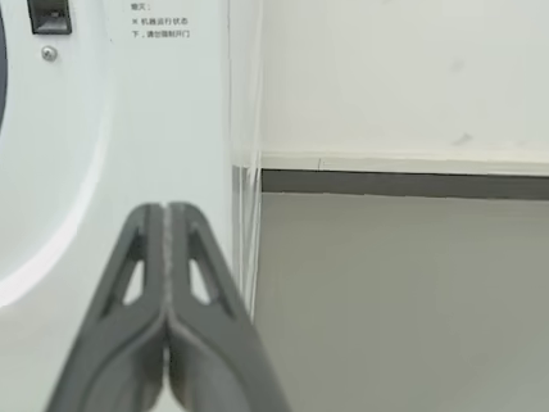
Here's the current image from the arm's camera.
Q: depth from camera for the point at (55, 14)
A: 32.6 cm
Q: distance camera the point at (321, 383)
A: 74.3 cm
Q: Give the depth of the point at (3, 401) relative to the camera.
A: 48.0 cm
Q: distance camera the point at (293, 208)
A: 103.3 cm
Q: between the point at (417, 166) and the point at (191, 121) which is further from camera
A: the point at (417, 166)
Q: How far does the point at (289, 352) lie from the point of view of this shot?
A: 77.7 cm
